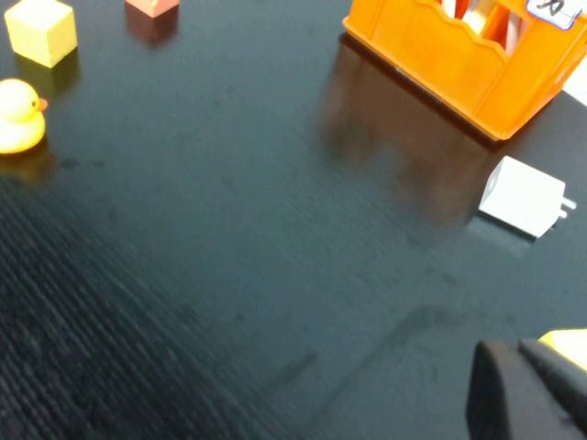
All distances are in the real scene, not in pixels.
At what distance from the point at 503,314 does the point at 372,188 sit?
0.135 metres

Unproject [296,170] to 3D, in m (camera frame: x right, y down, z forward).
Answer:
(0.004, -0.048, 0.435)

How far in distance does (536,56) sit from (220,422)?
1.184 feet

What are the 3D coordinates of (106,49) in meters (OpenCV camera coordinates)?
(-0.153, -0.153, 0.466)

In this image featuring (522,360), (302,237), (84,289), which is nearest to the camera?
(522,360)

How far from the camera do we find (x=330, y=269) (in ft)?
1.275

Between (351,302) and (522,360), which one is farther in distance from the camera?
(351,302)

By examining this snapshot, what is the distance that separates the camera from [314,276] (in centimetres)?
38.2

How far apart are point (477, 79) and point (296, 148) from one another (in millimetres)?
175

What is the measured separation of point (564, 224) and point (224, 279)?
0.953ft

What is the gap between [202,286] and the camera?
36.0 cm

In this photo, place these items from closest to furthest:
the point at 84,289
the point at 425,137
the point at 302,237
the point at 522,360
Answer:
the point at 522,360 < the point at 84,289 < the point at 302,237 < the point at 425,137

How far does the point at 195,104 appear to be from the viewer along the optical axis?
45.2 centimetres

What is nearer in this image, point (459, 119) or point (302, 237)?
point (302, 237)

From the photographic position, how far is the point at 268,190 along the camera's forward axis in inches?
16.44

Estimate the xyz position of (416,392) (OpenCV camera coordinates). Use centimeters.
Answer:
(7.8, 10.0, 34.9)

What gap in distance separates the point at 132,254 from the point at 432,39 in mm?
324

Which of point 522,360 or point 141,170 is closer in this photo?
point 522,360

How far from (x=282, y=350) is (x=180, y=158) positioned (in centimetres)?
16.7

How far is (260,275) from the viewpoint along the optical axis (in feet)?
1.225

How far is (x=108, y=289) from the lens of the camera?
0.344 metres

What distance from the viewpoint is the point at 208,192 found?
0.404 m

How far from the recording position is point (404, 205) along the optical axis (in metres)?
0.439
